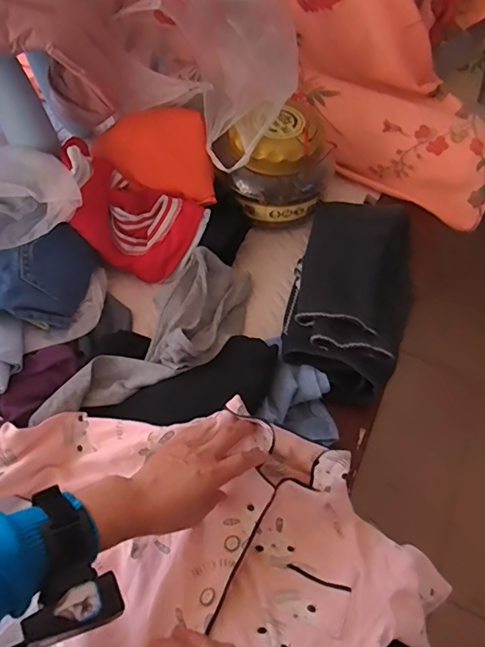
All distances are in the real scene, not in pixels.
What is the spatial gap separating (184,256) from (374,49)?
504 millimetres

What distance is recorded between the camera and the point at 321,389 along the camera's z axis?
1.967ft

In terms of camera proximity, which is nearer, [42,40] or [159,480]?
[159,480]

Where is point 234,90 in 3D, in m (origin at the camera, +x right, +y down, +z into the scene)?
(-0.011, -0.348, 0.703)

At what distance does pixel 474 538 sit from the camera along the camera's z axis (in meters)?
1.18

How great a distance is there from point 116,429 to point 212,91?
50.6 centimetres

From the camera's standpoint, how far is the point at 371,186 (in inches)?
33.11

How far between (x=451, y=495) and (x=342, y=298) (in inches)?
32.60

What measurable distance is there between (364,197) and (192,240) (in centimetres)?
33.3

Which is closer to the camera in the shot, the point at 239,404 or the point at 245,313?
the point at 239,404

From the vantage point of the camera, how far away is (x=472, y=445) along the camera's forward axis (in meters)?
1.28

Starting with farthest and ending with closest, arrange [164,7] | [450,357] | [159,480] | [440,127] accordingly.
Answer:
1. [450,357]
2. [440,127]
3. [164,7]
4. [159,480]

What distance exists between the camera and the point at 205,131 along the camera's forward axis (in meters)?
0.71

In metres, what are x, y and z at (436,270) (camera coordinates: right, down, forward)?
(0.627, -0.170, 1.528)

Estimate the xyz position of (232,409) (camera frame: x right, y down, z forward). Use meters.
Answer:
(-0.011, 0.098, 0.538)

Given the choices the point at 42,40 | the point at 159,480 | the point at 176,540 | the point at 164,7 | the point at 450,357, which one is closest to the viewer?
the point at 159,480

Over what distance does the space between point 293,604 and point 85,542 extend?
0.671ft

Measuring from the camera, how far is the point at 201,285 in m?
0.68

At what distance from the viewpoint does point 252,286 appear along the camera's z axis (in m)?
0.73

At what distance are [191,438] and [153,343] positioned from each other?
174 millimetres

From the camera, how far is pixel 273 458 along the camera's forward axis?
0.56 meters

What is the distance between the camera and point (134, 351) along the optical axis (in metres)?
0.63
